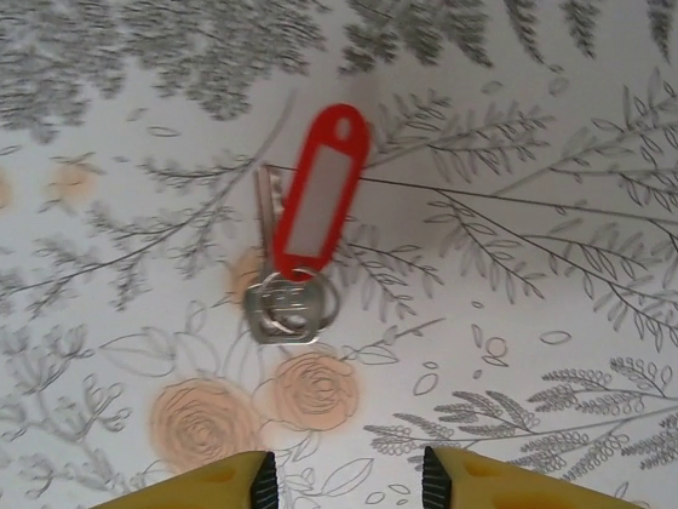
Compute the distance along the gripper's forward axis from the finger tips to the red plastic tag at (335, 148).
~59 millimeters
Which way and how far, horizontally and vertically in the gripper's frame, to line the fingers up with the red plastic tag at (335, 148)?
left 3 millimeters / up 53 millimeters
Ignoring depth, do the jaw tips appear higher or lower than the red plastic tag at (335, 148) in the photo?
lower
